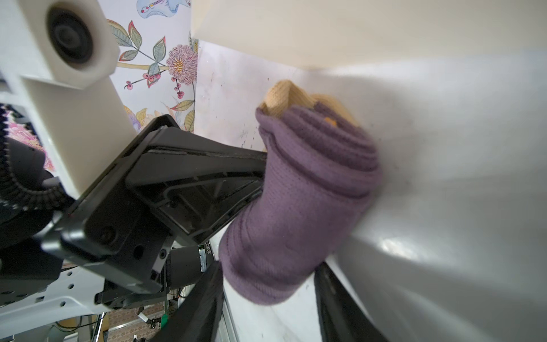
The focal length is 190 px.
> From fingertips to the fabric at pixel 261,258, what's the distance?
0.9 centimetres
